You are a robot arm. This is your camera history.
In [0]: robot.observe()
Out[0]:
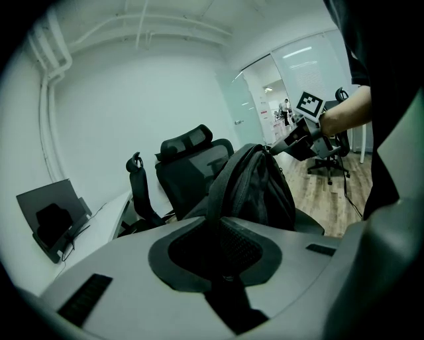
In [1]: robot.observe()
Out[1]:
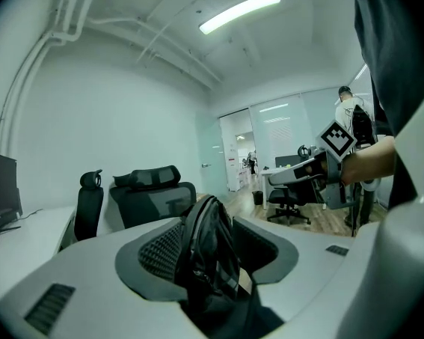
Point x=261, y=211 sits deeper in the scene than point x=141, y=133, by 0.64 metres.
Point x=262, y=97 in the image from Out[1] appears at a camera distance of 2.61 metres.
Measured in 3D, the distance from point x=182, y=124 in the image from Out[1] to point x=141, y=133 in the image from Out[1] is 1.01 metres.
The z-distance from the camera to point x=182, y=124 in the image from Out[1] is 2.40 metres.
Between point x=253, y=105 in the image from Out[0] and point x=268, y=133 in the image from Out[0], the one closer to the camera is point x=253, y=105 in the image from Out[0].
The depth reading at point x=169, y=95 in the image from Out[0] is 1.46 metres.
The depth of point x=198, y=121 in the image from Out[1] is 2.86 metres.
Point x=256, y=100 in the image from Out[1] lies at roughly 2.70 metres from the camera.
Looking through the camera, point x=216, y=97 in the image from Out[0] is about 1.98 metres away.
